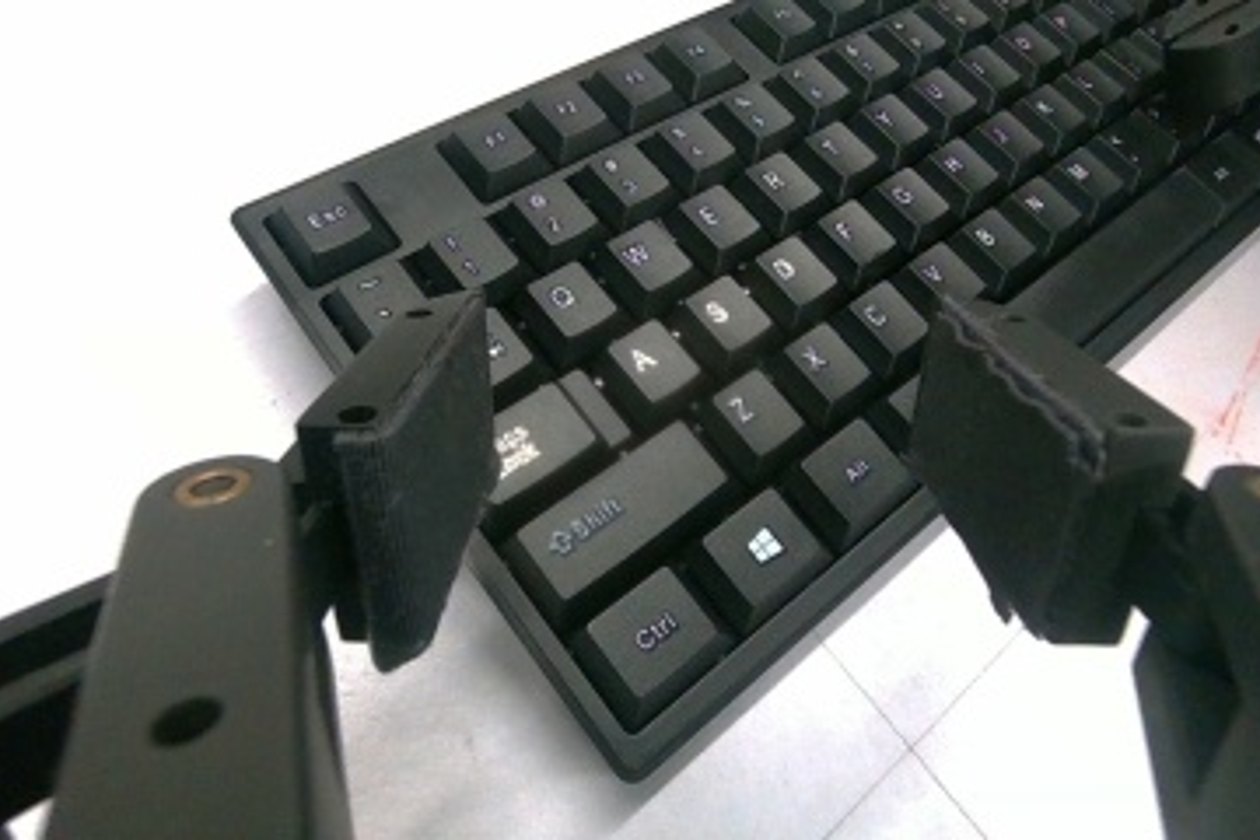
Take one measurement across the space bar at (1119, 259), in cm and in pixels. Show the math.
True size ≈ 1.7 cm
Edges: (1097, 233), (1144, 289)
Apparent size = √((1144 - 1097)² + (289 - 233)²) = 73 px
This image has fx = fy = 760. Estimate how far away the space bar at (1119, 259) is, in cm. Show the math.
Depth = focal length × true size / apparent size = 760 × 1.7 / 73 = 17.7 cm
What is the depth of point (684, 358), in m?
0.14
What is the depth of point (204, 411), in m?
0.14
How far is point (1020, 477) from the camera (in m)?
0.08
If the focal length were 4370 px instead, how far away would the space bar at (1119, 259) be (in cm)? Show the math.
Depth = focal length × true size / apparent size = 4370 × 1.7 / 73 = 101.8 cm
